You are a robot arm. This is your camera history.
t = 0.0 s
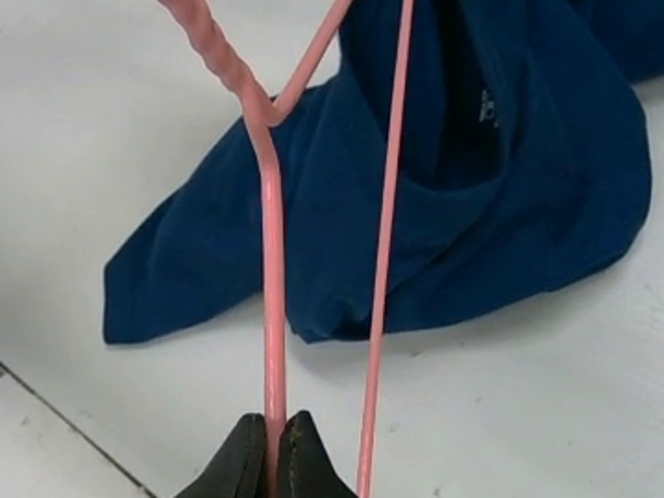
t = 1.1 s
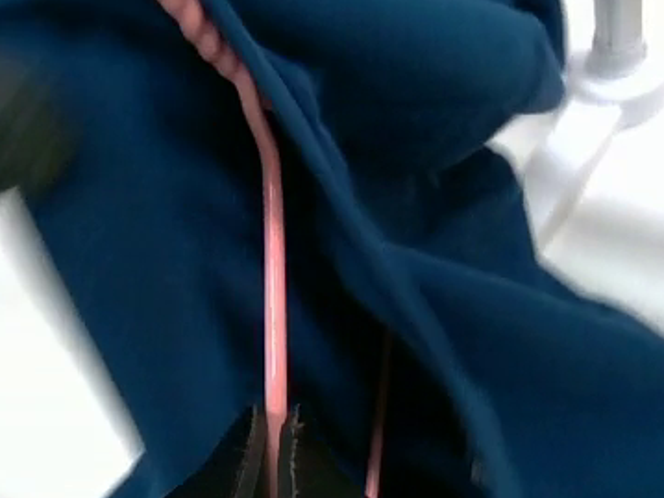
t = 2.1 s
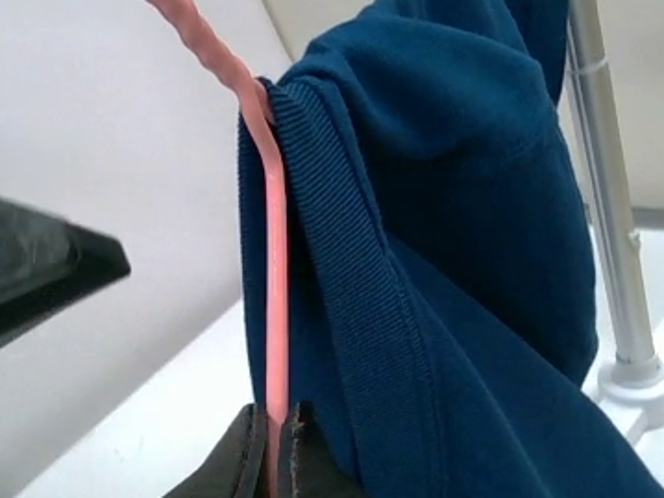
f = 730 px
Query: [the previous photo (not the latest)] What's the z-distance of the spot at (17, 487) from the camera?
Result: 46.3 cm.
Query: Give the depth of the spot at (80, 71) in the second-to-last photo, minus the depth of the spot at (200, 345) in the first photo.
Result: -36.3 cm.
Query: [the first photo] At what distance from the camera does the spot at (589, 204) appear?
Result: 40.0 cm.
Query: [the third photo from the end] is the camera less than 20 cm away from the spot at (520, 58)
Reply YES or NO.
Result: NO.
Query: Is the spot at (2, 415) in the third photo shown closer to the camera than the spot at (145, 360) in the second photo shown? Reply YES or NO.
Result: NO.
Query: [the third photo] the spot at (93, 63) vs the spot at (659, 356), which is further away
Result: The spot at (93, 63).
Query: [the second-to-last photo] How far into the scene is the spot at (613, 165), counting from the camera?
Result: 42.4 cm.
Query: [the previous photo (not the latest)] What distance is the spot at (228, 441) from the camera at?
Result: 11.7 cm.
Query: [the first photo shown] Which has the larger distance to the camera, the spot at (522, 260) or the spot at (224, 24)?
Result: The spot at (224, 24).
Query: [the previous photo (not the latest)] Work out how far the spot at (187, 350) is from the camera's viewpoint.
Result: 14.0 cm.
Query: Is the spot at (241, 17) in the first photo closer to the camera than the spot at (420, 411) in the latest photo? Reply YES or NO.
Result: NO.
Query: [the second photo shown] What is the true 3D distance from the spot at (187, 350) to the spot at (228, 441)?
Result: 2.8 cm.
